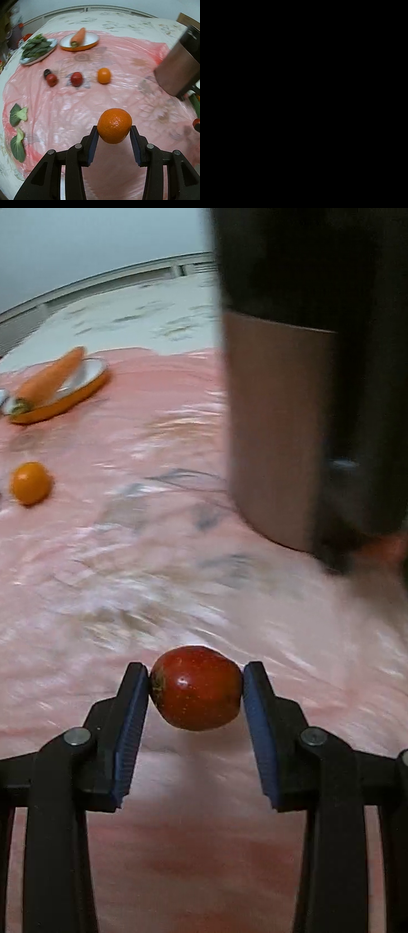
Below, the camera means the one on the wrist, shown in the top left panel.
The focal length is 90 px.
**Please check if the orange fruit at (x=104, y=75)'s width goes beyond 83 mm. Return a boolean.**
False

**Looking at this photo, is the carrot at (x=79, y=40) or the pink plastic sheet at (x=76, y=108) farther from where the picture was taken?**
The carrot.

